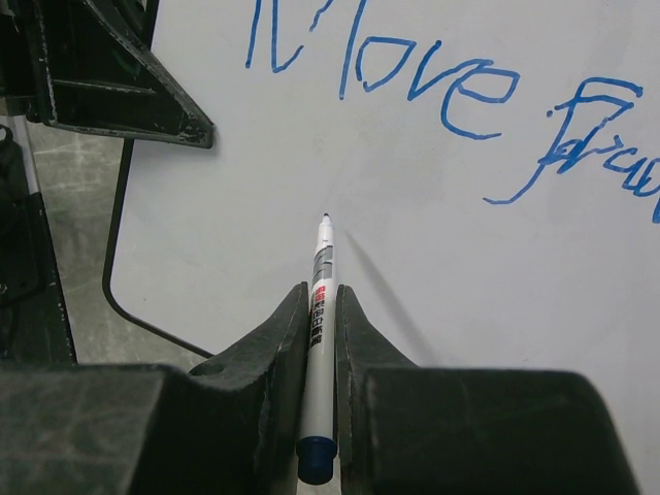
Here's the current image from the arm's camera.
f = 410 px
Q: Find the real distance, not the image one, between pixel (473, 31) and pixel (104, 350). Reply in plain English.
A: Just about 390 millimetres.
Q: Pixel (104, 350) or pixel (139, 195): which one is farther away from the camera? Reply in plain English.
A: It would be pixel (104, 350).
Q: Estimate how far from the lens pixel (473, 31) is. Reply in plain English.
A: About 187 millimetres from the camera.
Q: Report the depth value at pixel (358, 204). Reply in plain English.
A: It's about 229 millimetres away.
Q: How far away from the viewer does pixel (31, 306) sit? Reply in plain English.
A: The camera is 396 millimetres from pixel (31, 306).
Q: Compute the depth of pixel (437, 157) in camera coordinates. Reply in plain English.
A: Maybe 212 millimetres.
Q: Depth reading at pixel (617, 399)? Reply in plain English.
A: 245 millimetres from the camera.
